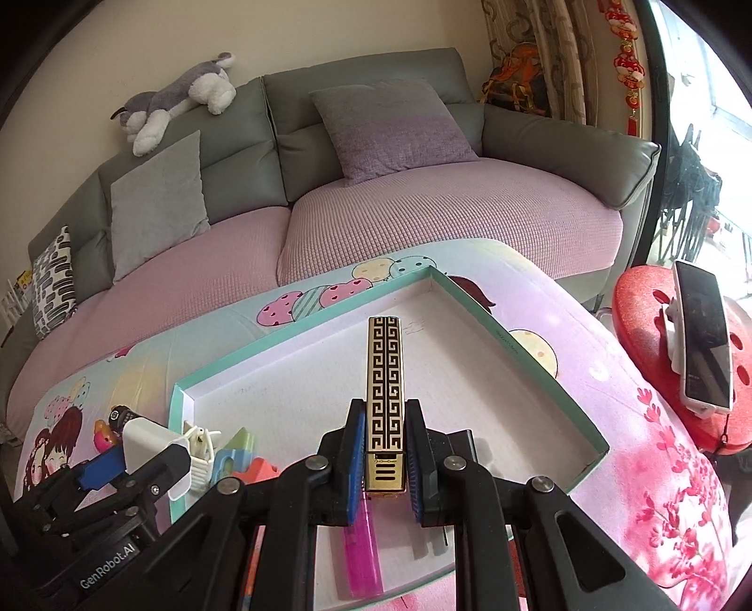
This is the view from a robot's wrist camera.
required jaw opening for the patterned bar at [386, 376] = 1.5 centimetres
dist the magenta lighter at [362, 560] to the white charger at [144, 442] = 14.9 centimetres
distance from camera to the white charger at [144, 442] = 12.1 centimetres
